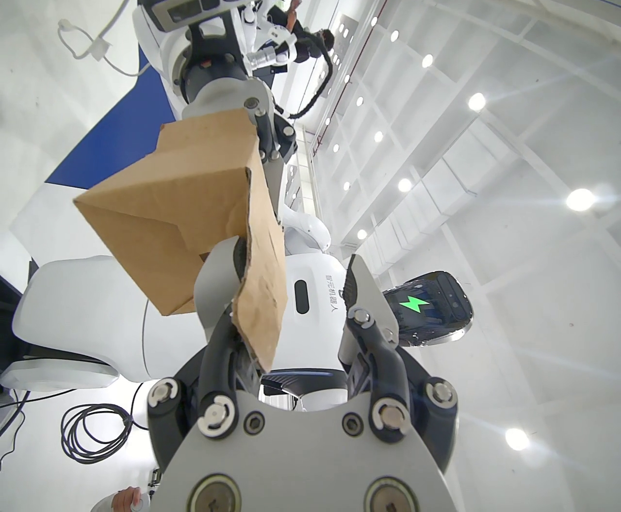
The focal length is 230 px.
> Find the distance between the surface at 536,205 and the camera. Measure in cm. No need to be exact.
approx. 307 centimeters
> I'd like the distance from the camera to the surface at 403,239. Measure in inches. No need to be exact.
approx. 194 inches
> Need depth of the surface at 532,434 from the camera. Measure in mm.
approx. 2397 millimeters
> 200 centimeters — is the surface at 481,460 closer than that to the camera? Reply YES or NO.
NO
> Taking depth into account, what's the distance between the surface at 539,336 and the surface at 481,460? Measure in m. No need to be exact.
approx. 1.83 meters
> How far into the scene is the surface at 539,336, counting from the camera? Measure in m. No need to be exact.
approx. 2.66 meters
